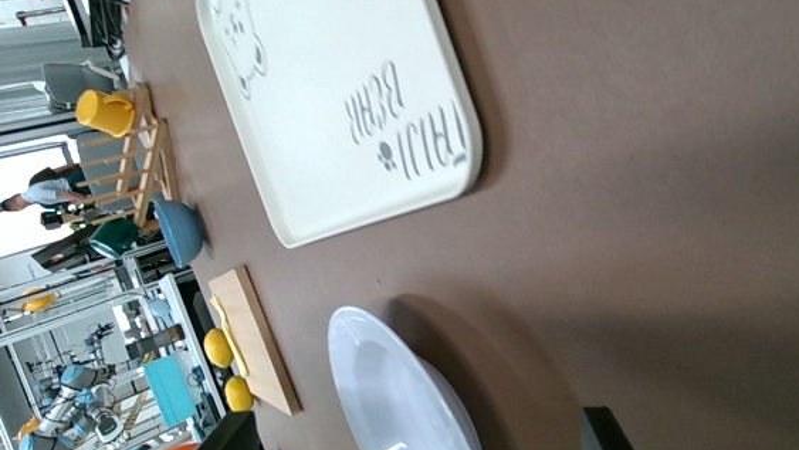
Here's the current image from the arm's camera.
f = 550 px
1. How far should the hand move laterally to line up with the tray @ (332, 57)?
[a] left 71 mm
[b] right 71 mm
a
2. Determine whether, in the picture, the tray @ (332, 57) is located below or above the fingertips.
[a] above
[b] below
a
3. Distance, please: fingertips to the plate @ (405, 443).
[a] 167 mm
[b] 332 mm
b
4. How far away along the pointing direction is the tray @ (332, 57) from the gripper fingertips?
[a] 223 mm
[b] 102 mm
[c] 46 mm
a
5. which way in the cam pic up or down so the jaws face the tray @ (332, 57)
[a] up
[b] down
a
